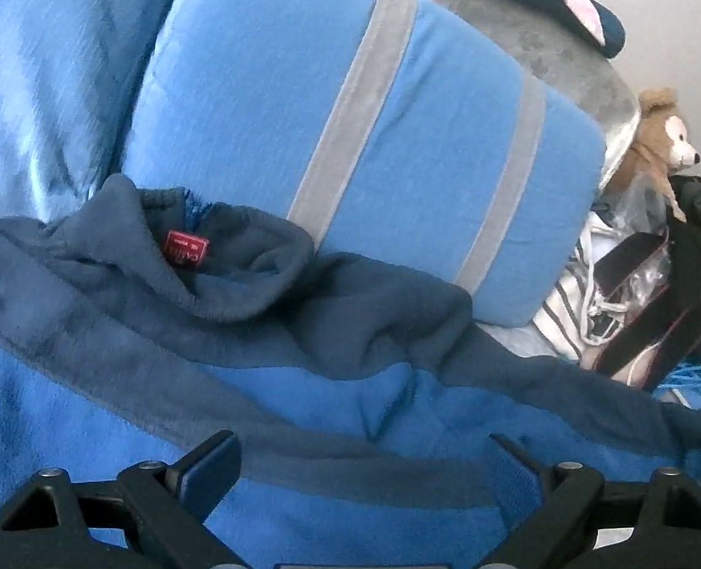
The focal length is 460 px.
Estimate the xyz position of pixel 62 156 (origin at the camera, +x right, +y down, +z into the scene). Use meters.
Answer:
(-0.233, -0.111, 0.310)

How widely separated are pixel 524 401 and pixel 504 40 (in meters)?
0.467

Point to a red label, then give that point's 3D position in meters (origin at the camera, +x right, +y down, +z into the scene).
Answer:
(186, 248), at (-0.130, -0.030, 0.348)

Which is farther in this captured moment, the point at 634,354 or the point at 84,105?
the point at 634,354

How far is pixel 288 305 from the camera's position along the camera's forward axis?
1.270ft

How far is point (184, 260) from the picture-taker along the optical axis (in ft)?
1.140

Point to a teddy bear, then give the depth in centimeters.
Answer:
(662, 138), 74.6 centimeters

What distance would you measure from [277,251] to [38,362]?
8.82 inches

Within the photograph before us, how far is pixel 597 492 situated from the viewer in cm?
7.8

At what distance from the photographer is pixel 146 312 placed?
30.0 cm

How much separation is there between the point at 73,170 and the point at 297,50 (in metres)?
0.213

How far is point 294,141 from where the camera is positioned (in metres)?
0.392

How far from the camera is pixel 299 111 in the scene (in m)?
0.384

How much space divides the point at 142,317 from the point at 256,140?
7.11 inches

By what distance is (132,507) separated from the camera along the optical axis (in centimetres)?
7.5

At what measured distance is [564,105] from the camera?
52.3cm

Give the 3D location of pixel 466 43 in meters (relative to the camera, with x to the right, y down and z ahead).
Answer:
(0.117, -0.255, 0.422)

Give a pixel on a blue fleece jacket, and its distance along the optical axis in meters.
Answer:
(57, 393), 0.208 meters

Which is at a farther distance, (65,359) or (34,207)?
(34,207)

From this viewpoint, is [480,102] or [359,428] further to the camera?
[480,102]
